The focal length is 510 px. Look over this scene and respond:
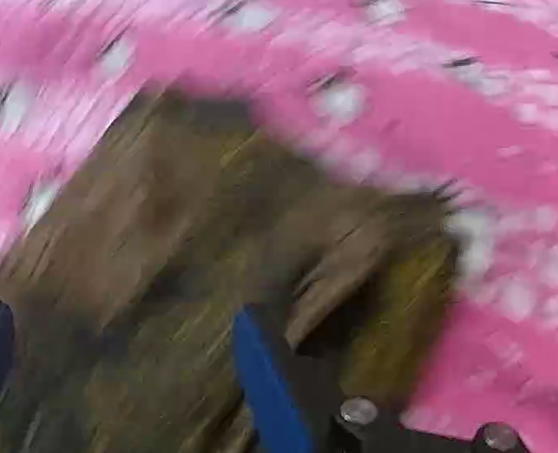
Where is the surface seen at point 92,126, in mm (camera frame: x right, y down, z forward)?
(-135, -74, 347)

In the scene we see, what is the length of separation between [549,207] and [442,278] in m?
0.084

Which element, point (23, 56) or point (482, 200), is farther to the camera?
point (23, 56)

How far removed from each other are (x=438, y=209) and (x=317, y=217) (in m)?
0.072

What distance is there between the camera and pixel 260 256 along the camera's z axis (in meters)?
0.251

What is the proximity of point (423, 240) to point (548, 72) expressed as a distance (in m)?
0.191

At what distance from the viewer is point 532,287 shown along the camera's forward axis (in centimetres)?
25.4

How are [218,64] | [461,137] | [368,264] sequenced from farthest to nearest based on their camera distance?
[218,64] → [461,137] → [368,264]

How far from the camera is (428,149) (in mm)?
293

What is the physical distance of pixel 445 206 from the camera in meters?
0.282

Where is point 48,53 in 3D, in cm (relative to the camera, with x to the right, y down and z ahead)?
(-20.2, -15.6, 39.9)

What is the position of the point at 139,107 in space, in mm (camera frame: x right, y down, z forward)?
(-92, -80, 322)

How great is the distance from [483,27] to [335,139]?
19.1cm

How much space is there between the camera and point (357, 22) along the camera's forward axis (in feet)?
1.228

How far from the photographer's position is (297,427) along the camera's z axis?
85mm

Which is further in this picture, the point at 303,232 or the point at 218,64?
the point at 218,64

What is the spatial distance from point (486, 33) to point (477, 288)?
0.723 feet

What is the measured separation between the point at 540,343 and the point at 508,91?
16.7cm

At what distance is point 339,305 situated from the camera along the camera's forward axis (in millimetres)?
236

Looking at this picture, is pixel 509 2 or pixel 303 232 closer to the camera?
pixel 303 232

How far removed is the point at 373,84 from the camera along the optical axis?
31.8cm

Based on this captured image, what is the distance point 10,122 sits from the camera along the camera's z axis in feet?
1.213

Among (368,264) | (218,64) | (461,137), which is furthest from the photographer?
(218,64)
